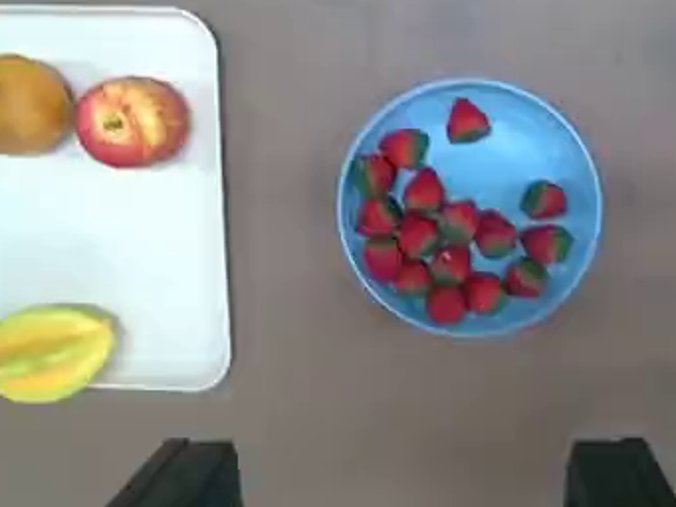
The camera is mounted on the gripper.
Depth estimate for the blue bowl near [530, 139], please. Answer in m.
0.565 m
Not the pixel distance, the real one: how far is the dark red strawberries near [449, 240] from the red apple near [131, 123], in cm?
24.3 cm
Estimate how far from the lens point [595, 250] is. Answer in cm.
58.2 cm
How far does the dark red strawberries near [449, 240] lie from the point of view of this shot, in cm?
57.8 cm
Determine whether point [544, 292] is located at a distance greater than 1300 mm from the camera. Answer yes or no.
no
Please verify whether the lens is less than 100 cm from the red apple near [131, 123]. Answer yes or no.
yes
